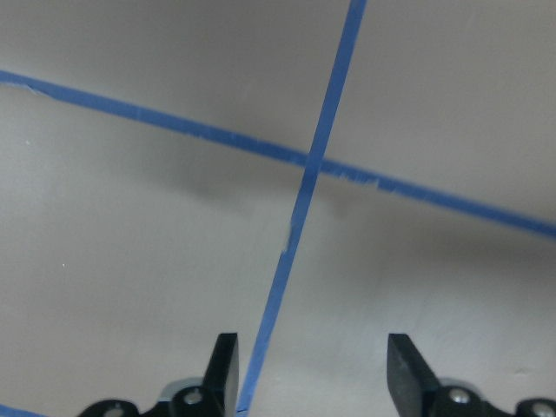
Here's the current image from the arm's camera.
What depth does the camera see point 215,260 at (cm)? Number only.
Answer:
29.6
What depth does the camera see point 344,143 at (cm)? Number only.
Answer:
28.4
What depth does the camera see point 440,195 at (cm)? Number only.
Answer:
29.1
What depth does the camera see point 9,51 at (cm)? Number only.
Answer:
27.3
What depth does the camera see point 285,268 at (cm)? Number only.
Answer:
29.7
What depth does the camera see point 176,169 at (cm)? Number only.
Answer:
28.6
